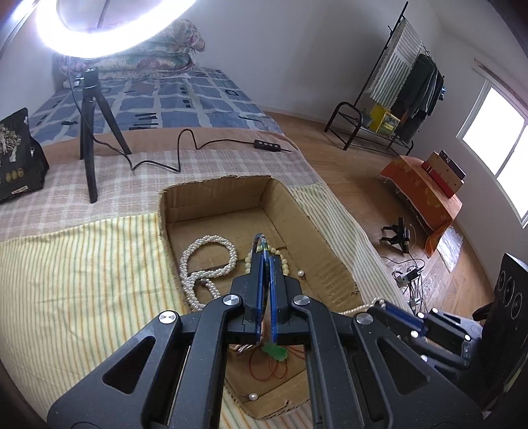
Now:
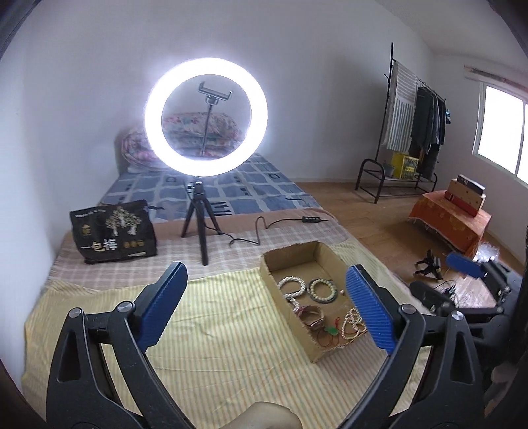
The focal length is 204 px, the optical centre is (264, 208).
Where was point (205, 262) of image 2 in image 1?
[93, 198]
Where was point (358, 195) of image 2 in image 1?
[327, 137]
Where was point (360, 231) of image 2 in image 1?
[325, 176]
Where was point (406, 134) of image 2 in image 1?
[394, 91]
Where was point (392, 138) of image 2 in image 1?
[378, 89]
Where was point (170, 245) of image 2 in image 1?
[59, 173]
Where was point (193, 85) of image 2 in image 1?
out of view
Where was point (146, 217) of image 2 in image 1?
[25, 134]
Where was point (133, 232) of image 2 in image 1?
[13, 158]
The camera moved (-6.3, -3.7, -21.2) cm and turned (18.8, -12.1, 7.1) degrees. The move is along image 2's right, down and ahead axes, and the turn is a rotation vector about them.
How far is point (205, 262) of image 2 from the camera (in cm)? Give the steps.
Same point in image 1: (93, 198)
Lens distortion: too large to triangulate
Depth by eye ≈ 47.7 cm
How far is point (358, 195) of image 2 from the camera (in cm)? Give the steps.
Same point in image 1: (327, 137)
Lens distortion: too large to triangulate
Depth by eye ≈ 189.2 cm
